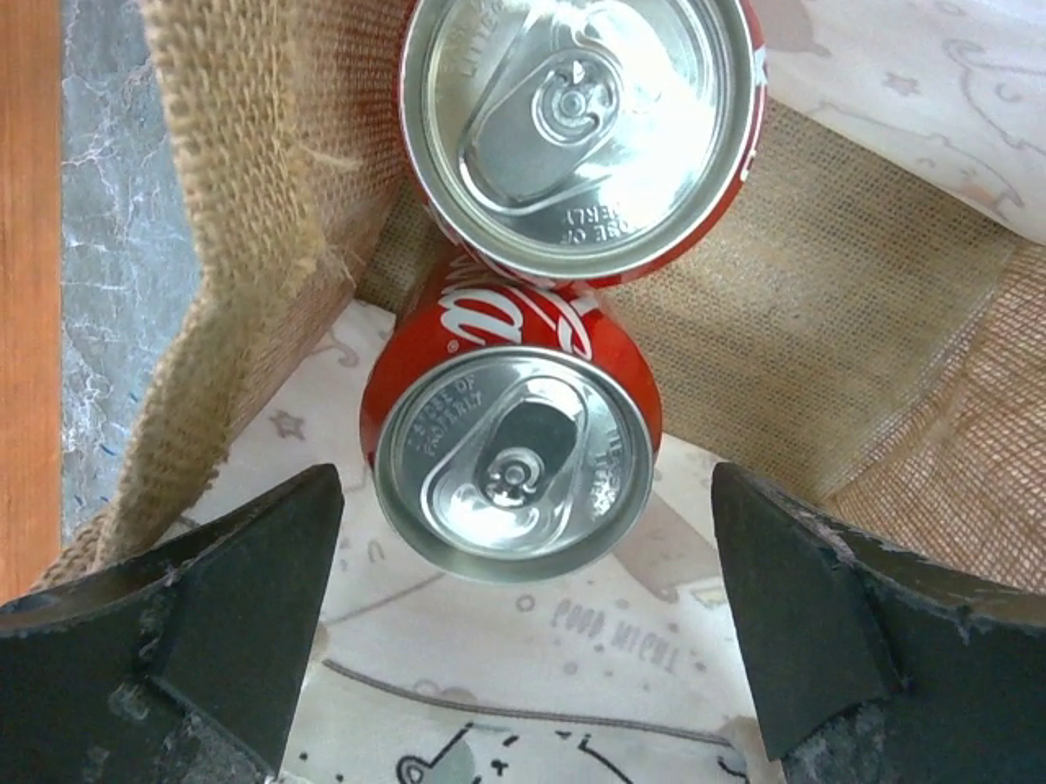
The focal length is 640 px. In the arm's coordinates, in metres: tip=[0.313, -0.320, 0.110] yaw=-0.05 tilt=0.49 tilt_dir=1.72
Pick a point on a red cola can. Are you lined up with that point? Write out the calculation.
Red cola can: at (582, 131)
Where the gripper would land: (522, 473)
Offset right in the image ≈ 0.012 m
Offset up in the image ≈ 0.075 m
Image right, in the arm's axes = (cos(yaw), sin(yaw)) = (cos(-0.05), sin(-0.05)) = (0.999, -0.050)
Image up, in the arm's axes = (-sin(yaw), cos(yaw)) = (0.050, 0.999)
Move = offset right × image right + offset up × image up = 0.012 × (0.999, -0.050) + 0.075 × (0.050, 0.999) = (0.016, 0.074) m
New position = tip + move = (0.313, -0.320) + (0.016, 0.074) = (0.329, -0.246) m
Distance to move = √(0.016² + 0.074²) = 0.076 m
Lined up (within 0.02 m)? 0.076 ≥ 0.02, so no
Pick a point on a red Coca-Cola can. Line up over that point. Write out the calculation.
Red Coca-Cola can: at (510, 417)
Where the gripper would land: (522, 473)
Offset right in the image ≈ 0.001 m
Offset up in the image ≈ 0.026 m
Image right, in the arm's axes = (cos(yaw), sin(yaw)) = (cos(-0.05), sin(-0.05)) = (0.999, -0.050)
Image up, in the arm's axes = (-sin(yaw), cos(yaw)) = (0.050, 0.999)
Move = offset right × image right + offset up × image up = 0.001 × (0.999, -0.050) + 0.026 × (0.050, 0.999) = (0.002, 0.026) m
New position = tip + move = (0.313, -0.320) + (0.002, 0.026) = (0.315, -0.294) m
Distance to move = √(0.002² + 0.026²) = 0.026 m
Lined up before moving (within 0.02 m)? 0.026 ≥ 0.02, so no
